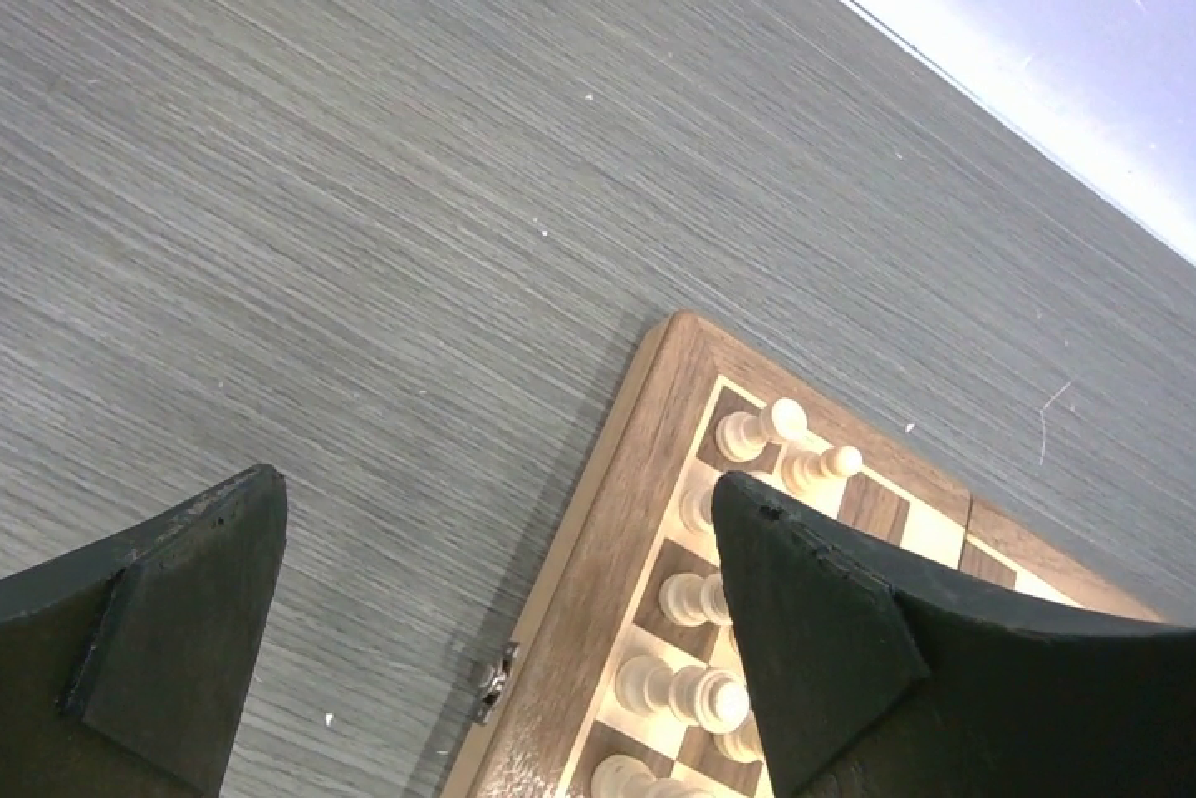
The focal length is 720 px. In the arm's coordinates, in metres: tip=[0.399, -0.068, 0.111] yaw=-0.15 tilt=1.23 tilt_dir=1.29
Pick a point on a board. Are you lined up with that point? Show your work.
Board: at (555, 724)
Where the gripper would land, going straight down: (403, 548)
Gap right in the picture ~ 0.043 m
Gap up in the picture ~ -0.051 m
Picture right, in the arm's axes = (cos(yaw), sin(yaw)) = (cos(-0.15), sin(-0.15)) = (0.989, -0.149)
Picture up, in the arm's axes = (-sin(yaw), cos(yaw)) = (0.149, 0.989)
Move = gap right * picture right + gap up * picture up = 0.043 * (0.989, -0.149) + (-0.051) * (0.149, 0.989) = (0.035, -0.057) m
Target = tip + move = (0.399, -0.068) + (0.035, -0.057) = (0.434, -0.125) m
Length of the move = sqrt(0.035**2 + (-0.057)**2) = 0.067 m
Lined up (within 0.02 m)? 0.067 >= 0.02, so no
